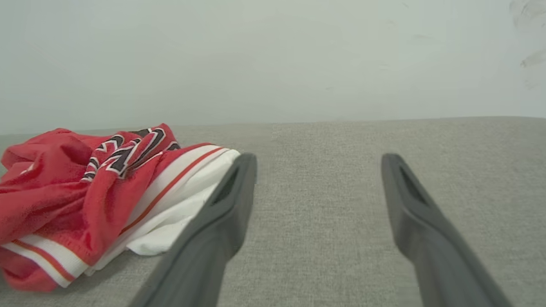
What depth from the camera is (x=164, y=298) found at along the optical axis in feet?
0.210

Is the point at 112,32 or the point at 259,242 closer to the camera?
the point at 259,242

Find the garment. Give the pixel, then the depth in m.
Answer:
(65, 200), 0.225 m

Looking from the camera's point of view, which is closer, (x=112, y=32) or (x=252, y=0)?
(x=252, y=0)

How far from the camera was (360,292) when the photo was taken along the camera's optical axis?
19.4cm

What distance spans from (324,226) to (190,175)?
0.389 ft

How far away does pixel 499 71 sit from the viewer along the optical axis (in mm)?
504

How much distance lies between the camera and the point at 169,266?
71 mm

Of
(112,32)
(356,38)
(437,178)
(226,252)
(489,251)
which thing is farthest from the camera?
(112,32)

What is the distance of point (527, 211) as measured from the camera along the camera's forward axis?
229 millimetres

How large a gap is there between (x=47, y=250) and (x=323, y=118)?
19.10 inches

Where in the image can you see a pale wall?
(290, 13)

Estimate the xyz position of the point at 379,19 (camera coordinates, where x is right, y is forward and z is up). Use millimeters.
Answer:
(179, 503, 226)

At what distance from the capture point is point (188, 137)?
41.7 centimetres

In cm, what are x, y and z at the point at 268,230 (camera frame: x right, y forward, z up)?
(-0.3, 24.7, -6.0)

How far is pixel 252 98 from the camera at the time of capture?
61.9 centimetres

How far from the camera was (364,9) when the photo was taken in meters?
0.501

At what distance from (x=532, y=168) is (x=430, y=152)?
9.7 cm

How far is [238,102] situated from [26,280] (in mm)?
461
